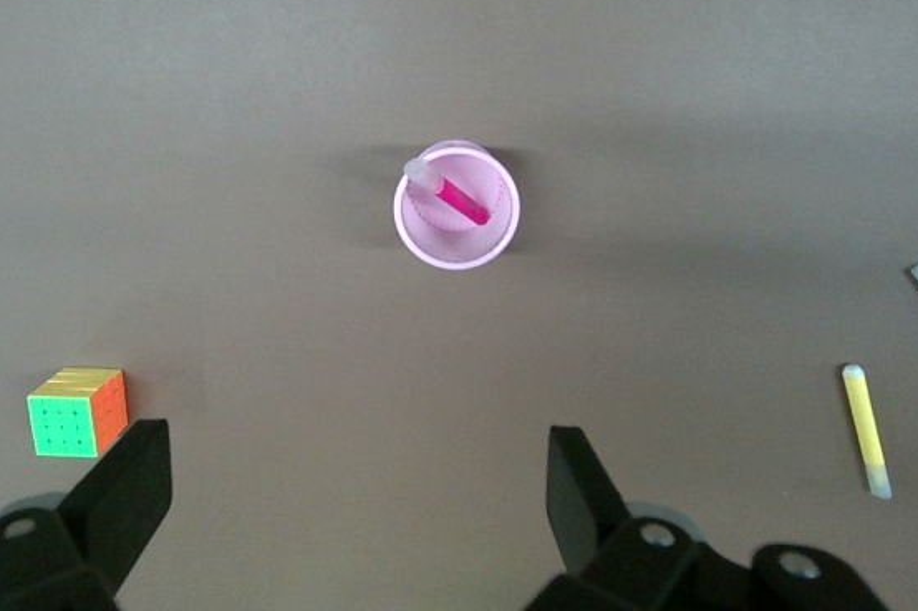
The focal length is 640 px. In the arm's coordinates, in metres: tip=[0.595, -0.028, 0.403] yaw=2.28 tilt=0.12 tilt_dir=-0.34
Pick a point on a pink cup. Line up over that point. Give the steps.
Pink cup: at (436, 230)
Spot straight below the gripper: (433, 225)
Error right in the picture ~ 0.004 m
Error up in the picture ~ -0.005 m
Picture right, in the arm's axes = (cos(yaw), sin(yaw)) = (cos(2.28), sin(2.28)) = (-0.651, 0.759)
Picture up, in the arm's axes = (-sin(yaw), cos(yaw)) = (-0.759, -0.651)
Move = error right * picture right + error up * picture up = 0.004 * (-0.651, 0.759) + (-0.005) * (-0.759, -0.651) = (0.001, 0.006) m
Target = tip + move = (0.595, -0.028) + (0.001, 0.006) = (0.596, -0.022) m
Distance to move = sqrt(0.001**2 + 0.006**2) = 0.006 m
Lined up to begin with (within 0.02 m)? 0.006 < 0.02, so yes
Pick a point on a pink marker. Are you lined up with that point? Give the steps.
Pink marker: at (421, 173)
Spot straight below the gripper: (433, 225)
Error right in the picture ~ -0.002 m
Error up in the picture ~ 0.053 m
Picture right, in the arm's axes = (cos(yaw), sin(yaw)) = (cos(2.28), sin(2.28)) = (-0.651, 0.759)
Picture up, in the arm's axes = (-sin(yaw), cos(yaw)) = (-0.759, -0.651)
Move = error right * picture right + error up * picture up = -0.002 * (-0.651, 0.759) + 0.053 * (-0.759, -0.651) = (-0.039, -0.036) m
Target = tip + move = (0.595, -0.028) + (-0.039, -0.036) = (0.556, -0.064) m
Distance to move = sqrt((-0.039)**2 + (-0.036)**2) = 0.053 m
Lined up (within 0.02 m)? 0.053 >= 0.02, so no
